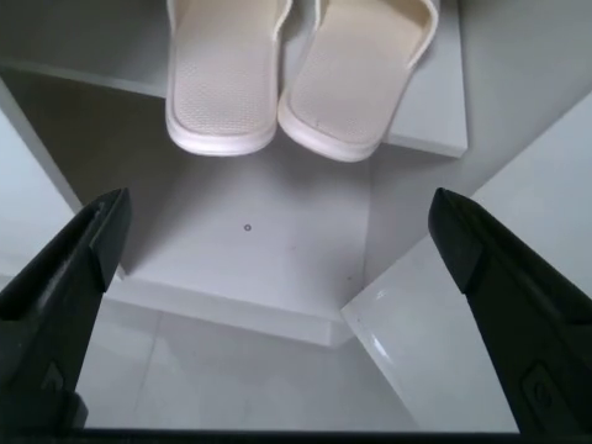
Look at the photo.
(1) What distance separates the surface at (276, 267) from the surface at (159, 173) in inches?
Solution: 7.6 in
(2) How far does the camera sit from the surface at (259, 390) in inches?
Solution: 22.2 in
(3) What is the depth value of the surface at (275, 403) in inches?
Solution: 22.0 in
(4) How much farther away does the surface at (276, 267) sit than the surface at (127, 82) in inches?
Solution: 7.5 in
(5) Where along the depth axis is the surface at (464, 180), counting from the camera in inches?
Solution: 10.8 in
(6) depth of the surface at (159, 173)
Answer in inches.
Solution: 19.6 in
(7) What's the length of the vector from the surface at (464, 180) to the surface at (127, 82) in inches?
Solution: 9.6 in
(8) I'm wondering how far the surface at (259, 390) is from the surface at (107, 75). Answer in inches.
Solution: 17.9 in
